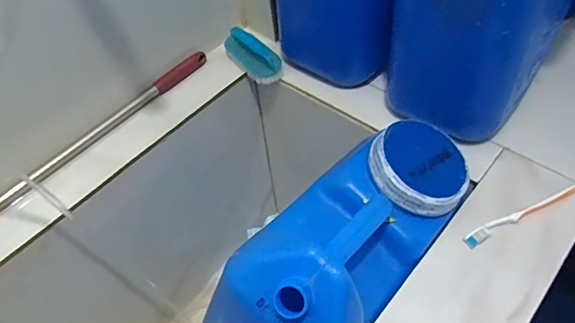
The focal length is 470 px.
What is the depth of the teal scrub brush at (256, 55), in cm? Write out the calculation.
Edges: (228, 36), (280, 78)
Actual size across the line of sight: about 10.8 cm
Size in pixels = sqrt((280 - 228)^2 + (78 - 36)^2) = 67 px
Depth = focal length * actual size / size in pixels = 470 * 10.8 / 67 = 75.8 cm
